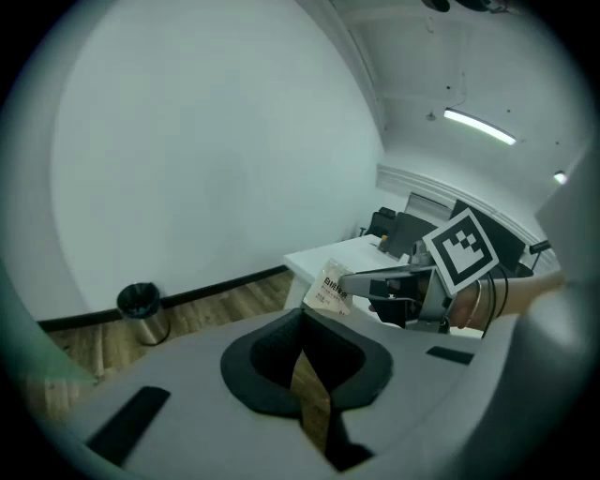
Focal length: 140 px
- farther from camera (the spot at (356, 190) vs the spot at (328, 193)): The spot at (356, 190)
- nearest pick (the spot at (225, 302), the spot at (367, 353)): The spot at (367, 353)
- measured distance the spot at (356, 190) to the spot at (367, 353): 9 ft
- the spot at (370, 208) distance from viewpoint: 11 ft
